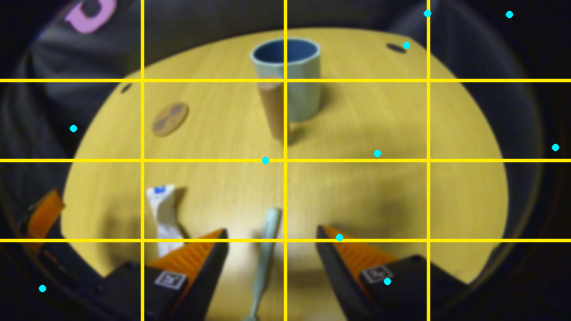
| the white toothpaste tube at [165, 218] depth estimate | 16.7 centimeters |
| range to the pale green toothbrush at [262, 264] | 14.6 centimeters |
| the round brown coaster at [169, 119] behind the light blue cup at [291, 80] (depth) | 10.4 centimeters |
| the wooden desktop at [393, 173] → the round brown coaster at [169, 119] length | 34.9 centimeters |
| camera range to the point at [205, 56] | 37.8 centimeters |
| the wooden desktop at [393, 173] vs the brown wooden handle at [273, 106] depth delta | 3.0 centimeters |
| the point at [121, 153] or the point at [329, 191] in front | the point at [329, 191] |
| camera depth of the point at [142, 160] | 23.4 centimeters |
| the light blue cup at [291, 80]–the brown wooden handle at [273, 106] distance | 4.0 centimeters |
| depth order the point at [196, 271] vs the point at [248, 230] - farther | the point at [248, 230] |
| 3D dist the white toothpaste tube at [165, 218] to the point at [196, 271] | 12.7 centimeters |
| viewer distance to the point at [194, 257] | 9.0 centimeters |
